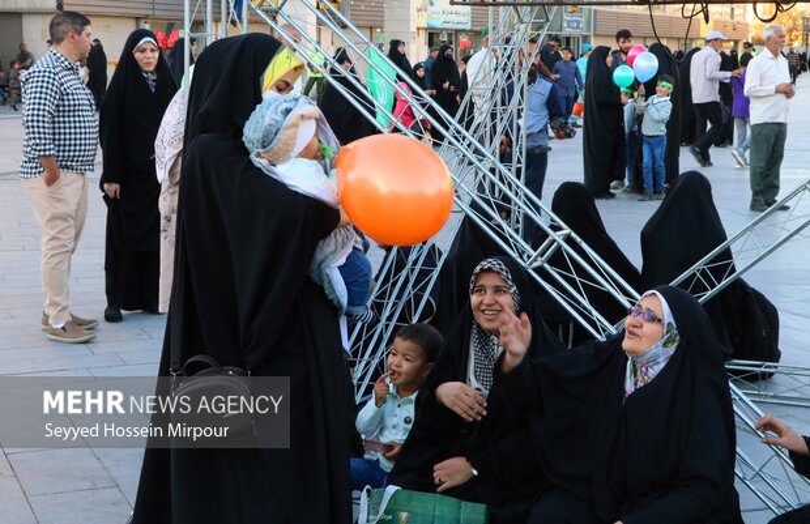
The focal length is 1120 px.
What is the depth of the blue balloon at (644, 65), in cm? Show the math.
Edges: (645, 51), (645, 82)
True size ≈ 35.4 cm
Apparent size = 82 - 51 = 31 px
Depth = focal length × true size / apparent size = 1120 × 35.4 / 31 = 1279.0 cm
